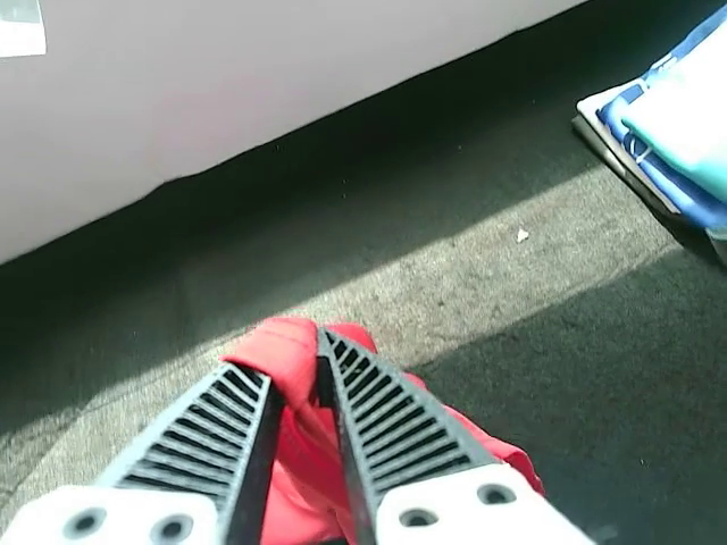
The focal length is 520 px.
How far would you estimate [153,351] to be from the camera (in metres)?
0.486

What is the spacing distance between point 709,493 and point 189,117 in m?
0.461

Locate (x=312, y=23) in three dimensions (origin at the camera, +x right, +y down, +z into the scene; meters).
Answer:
(-0.030, -0.191, 0.410)

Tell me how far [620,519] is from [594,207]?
10.41 inches

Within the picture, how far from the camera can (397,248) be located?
496mm

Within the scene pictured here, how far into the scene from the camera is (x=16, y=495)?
43.3cm

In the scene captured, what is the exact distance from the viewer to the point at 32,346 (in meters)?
0.522

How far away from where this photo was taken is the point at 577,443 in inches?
14.43

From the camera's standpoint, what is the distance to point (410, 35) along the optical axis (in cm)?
45.5

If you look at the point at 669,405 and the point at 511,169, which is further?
the point at 511,169

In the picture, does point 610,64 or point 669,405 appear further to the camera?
point 610,64

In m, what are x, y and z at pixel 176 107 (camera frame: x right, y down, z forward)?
(-0.139, -0.126, 0.413)

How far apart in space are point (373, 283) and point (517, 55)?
12.52 inches

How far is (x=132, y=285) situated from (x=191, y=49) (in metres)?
0.261

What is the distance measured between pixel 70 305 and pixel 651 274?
55.2cm

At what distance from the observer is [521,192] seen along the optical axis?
503 millimetres

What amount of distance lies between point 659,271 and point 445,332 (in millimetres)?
181

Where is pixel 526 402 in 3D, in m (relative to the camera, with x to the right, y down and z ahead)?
(0.132, 0.103, 0.390)

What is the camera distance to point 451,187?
0.525m

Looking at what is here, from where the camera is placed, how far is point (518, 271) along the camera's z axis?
1.491 feet

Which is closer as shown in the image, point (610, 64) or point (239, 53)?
point (239, 53)
